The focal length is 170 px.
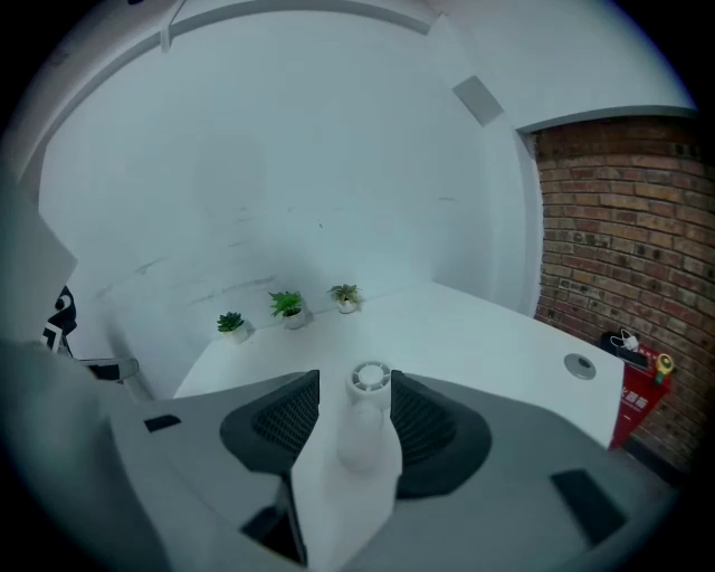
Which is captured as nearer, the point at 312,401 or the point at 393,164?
the point at 312,401

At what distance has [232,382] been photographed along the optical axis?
0.863 ft

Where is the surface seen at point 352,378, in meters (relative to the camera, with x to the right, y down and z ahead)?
(-0.007, 0.117, 0.208)

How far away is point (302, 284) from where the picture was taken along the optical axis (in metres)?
0.461

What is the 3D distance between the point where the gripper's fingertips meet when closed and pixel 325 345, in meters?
0.262

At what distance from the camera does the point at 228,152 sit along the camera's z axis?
12.04 inches

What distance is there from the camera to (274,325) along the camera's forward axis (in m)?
0.460

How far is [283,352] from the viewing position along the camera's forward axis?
0.345 m

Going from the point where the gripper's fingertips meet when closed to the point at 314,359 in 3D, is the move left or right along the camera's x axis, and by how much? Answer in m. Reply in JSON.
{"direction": "left", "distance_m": 0.078}

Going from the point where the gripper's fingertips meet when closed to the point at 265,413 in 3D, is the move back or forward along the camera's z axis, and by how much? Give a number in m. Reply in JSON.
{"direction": "back", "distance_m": 0.054}

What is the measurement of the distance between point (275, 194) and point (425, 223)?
0.470 m

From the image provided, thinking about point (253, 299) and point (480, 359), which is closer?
point (480, 359)

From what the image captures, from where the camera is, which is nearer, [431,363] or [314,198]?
[431,363]

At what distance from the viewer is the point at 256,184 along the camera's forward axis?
0.357 meters

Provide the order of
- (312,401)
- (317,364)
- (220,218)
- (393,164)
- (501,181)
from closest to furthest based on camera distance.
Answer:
(312,401) → (317,364) → (220,218) → (393,164) → (501,181)

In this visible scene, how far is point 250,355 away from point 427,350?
0.383 m

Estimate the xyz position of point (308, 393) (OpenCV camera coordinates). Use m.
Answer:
(-0.027, 0.059, 0.084)

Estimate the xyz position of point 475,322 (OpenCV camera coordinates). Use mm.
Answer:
(262, 73, 329)

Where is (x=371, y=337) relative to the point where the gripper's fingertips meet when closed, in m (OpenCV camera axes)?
(0.036, 0.051, 0.248)

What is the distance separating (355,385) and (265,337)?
0.323 metres

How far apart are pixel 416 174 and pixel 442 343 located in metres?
0.518

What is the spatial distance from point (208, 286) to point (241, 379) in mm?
280

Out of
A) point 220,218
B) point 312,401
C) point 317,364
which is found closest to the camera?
point 312,401

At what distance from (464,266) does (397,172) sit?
459 millimetres

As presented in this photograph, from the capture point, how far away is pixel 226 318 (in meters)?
0.367

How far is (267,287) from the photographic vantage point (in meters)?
0.433

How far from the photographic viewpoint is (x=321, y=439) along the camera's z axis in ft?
0.528
